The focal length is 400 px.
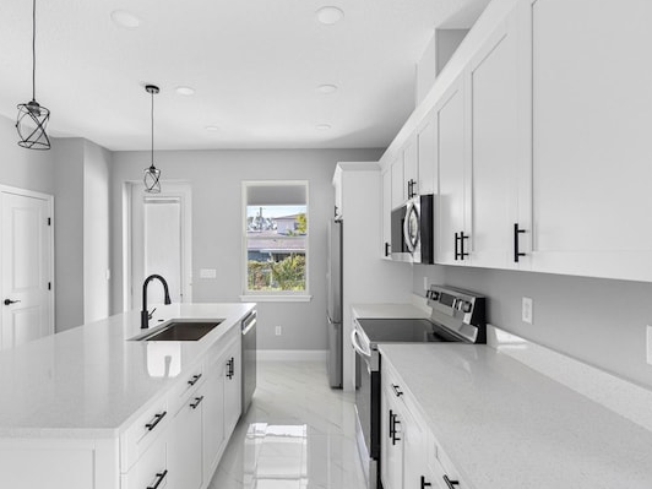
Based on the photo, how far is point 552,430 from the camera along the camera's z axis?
1.16m

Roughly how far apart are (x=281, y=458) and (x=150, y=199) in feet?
12.8

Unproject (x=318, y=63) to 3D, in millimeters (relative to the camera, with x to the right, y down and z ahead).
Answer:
(-60, -1259, 2786)

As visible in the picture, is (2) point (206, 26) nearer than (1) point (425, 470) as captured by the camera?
No

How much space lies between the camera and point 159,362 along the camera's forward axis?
180 centimetres

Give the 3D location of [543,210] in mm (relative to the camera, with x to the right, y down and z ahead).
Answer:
(626, -99, 1199)

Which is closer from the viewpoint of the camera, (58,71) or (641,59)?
(641,59)

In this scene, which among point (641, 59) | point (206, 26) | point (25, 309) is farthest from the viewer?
point (25, 309)

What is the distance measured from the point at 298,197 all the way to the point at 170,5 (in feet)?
10.5

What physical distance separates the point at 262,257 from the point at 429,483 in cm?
411

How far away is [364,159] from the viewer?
513 cm

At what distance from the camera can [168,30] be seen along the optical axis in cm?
232

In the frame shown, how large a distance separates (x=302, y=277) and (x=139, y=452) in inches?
153

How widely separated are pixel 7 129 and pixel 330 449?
420 centimetres

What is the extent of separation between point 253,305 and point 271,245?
169cm

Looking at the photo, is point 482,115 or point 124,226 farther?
point 124,226

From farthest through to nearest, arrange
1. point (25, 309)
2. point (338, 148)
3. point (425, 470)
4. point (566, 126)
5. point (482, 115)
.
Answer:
1. point (338, 148)
2. point (25, 309)
3. point (482, 115)
4. point (425, 470)
5. point (566, 126)

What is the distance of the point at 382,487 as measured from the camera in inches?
89.6

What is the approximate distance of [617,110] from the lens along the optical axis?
92 centimetres

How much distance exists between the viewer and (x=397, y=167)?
10.5 feet

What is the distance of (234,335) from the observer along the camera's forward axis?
2909 mm

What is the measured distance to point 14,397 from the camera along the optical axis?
1335 millimetres

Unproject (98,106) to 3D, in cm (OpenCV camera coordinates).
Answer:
(-206, -125, 353)
